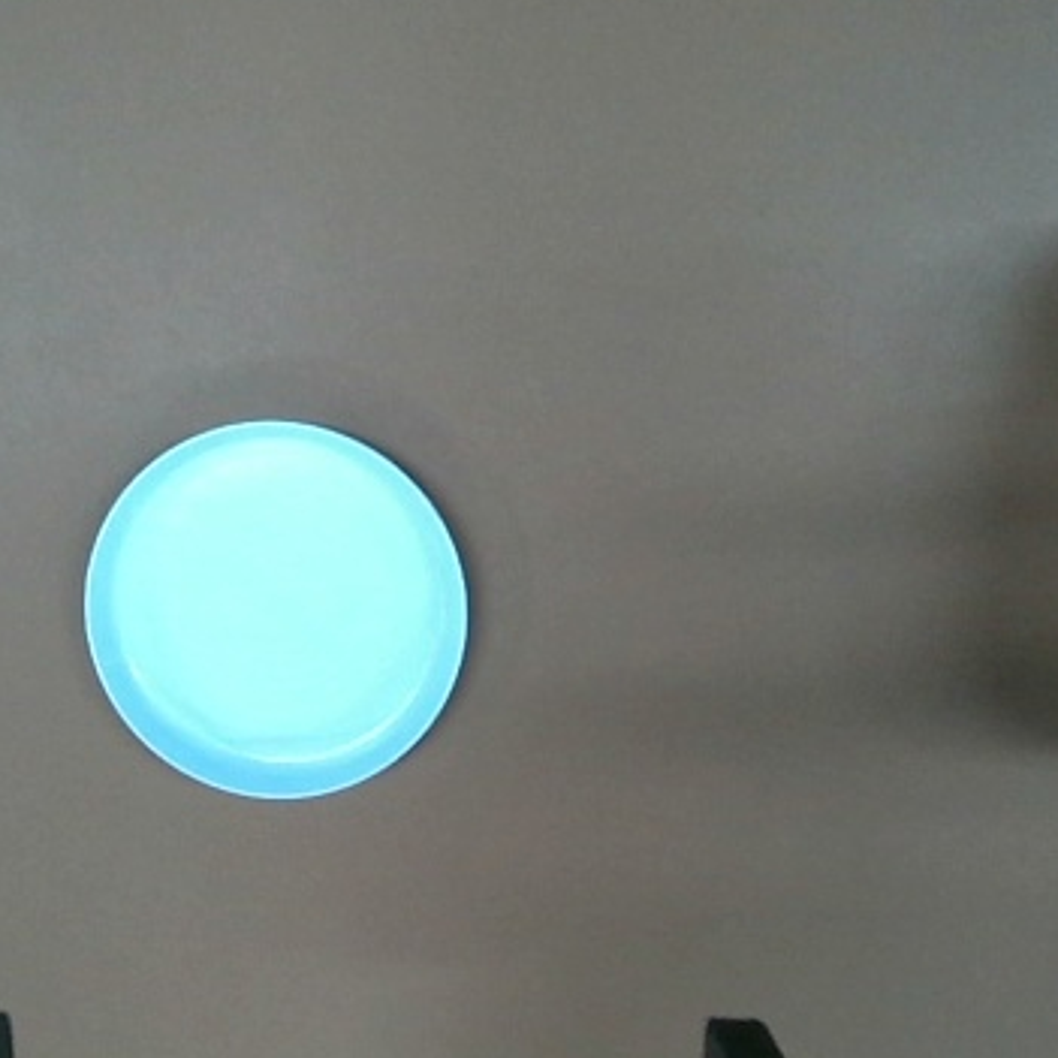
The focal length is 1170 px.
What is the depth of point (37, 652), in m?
0.59
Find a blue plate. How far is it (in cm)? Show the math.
Location: (278, 598)
Edges: (85, 610), (465, 610)
Size in the image = 465 − 85 = 380 px
Physical size ≈ 18.7 cm
Distance from the camera = focal length × physical size ÷ size in the image = 1170 × 18.7 ÷ 380 = 57.6 cm
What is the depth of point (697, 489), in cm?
56.9
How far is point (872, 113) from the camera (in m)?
0.53
